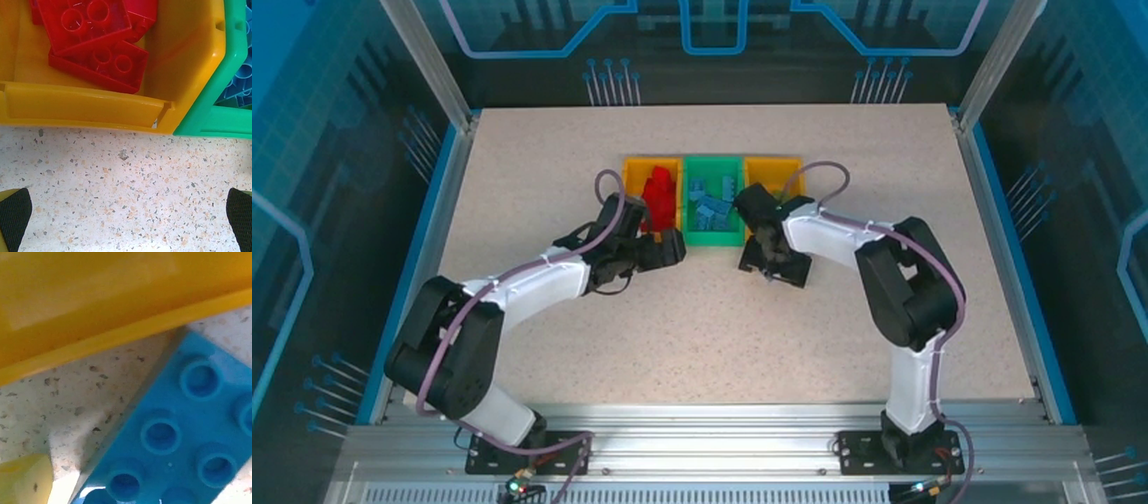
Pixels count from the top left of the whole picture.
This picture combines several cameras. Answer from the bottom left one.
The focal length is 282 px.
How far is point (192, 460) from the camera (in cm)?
7.1
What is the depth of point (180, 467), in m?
0.072
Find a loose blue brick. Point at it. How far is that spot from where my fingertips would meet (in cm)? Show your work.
Where the fingertips would meet: at (156, 468), depth ≈ 9.3 cm
Loose blue brick: at (180, 440), depth ≈ 6.6 cm
Forward = object depth − fingertip depth = 6.6 − 9.3 = -2.7 cm
Right of the fingertips ≈ 0.5 cm
Down from the fingertips ≈ -1.7 cm
Distance = √(forward² + right² + down²) = √((-2.7)² + 0.5² + (-1.7)²) = 3.2 cm
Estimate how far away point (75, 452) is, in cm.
9.3
